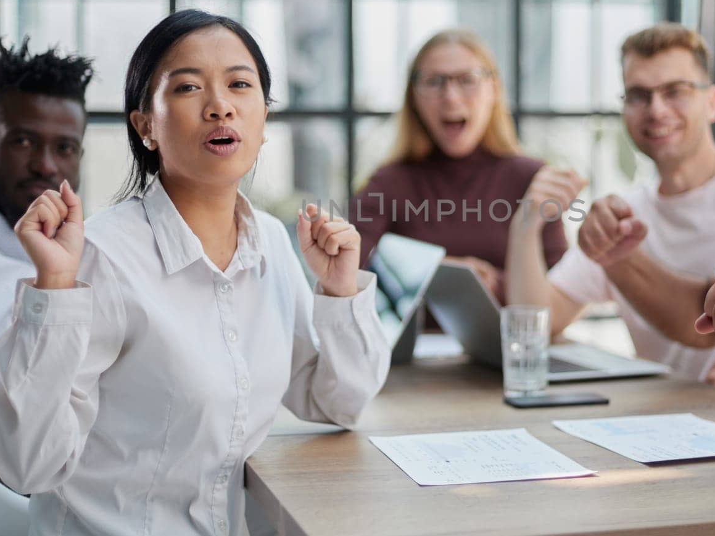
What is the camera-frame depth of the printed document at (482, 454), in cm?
284.3
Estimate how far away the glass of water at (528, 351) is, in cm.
318.9
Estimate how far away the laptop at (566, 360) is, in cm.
340.2
